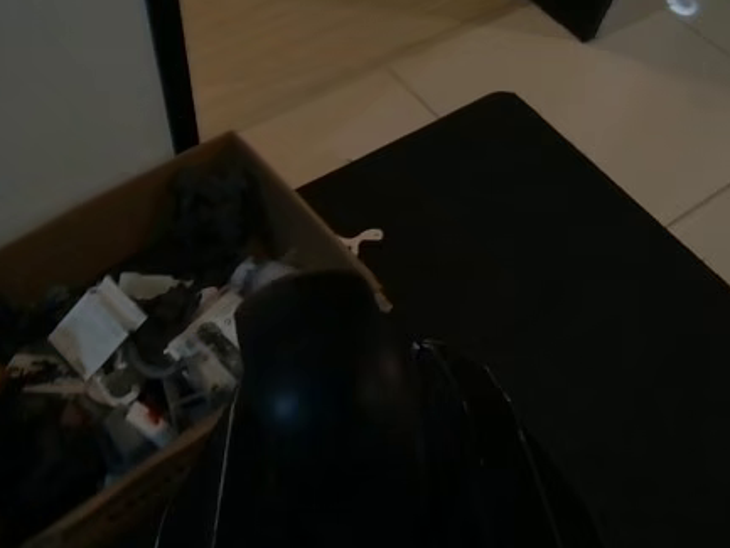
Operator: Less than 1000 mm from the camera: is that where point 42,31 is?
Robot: Yes.
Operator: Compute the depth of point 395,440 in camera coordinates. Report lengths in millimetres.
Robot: 75 mm.
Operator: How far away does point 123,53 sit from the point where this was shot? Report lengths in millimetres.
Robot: 599 mm.
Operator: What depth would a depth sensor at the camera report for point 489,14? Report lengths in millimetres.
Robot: 1169 mm.
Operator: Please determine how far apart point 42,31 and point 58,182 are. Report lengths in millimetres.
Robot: 176 mm.
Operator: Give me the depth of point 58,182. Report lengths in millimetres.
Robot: 663 mm.
